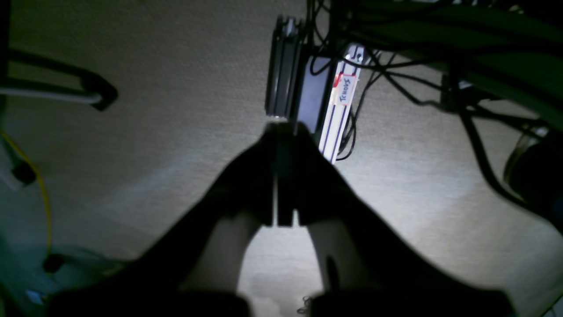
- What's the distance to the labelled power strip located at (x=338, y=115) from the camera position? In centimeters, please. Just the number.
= 64.3
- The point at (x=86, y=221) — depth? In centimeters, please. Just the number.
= 87.5
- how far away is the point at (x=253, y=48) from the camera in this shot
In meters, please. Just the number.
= 0.585
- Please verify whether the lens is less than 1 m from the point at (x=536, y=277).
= No.
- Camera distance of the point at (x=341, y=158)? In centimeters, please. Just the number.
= 80.6
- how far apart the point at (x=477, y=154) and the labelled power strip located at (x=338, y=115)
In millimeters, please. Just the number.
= 467
